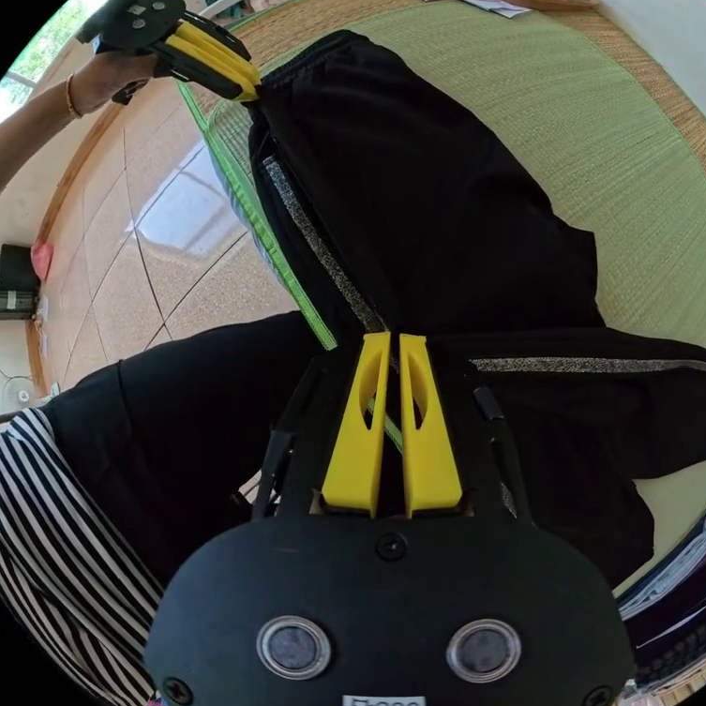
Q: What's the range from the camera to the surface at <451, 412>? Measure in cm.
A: Approximately 7.9 centimetres.
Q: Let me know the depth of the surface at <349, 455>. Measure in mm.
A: Approximately 70 millimetres.
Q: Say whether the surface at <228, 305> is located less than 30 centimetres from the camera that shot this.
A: No.
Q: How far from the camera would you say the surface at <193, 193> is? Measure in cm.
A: Approximately 84.2 centimetres.
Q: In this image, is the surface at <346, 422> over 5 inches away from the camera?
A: No.
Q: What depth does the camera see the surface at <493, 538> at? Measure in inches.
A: Approximately 1.7 inches.
